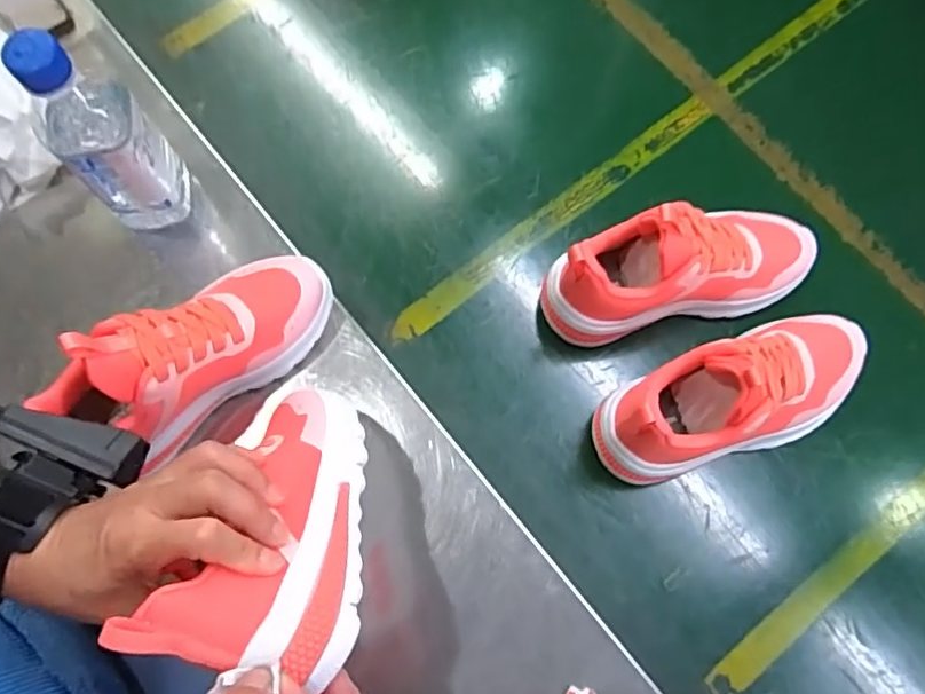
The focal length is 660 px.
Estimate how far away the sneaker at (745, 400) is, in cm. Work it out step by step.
Edge pixels: (592, 445), (867, 354)
Actual size parallel to the image plane ≈ 20.6 cm
Size in pixels = √((867 − 592)² + (445 − 354)²) = 290 px
Distance from the camera = focal length × actual size / size in pixels = 660 × 20.6 / 290 = 46.9 cm
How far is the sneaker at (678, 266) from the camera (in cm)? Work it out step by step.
Edge pixels: (539, 295), (816, 238)
Actual size parallel to the image plane ≈ 21.1 cm
Size in pixels = √((816 − 539)² + (295 − 238)²) = 283 px
Distance from the camera = focal length × actual size / size in pixels = 660 × 21.1 / 283 = 49.2 cm
